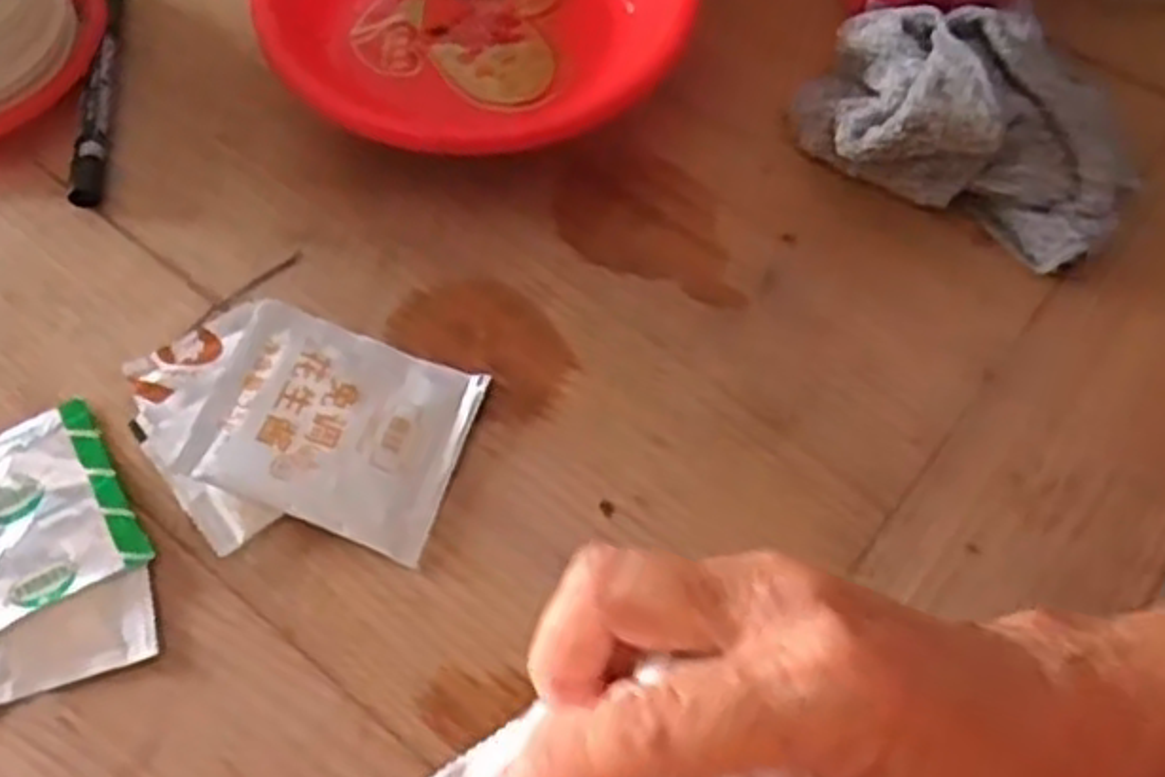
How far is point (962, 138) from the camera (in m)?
0.45
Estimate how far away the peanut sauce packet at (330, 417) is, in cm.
43.5
